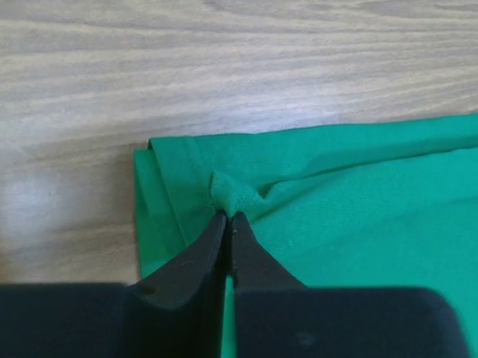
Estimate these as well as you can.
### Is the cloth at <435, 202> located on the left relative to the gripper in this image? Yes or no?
no

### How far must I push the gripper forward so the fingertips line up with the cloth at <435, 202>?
approx. 7.9 centimeters

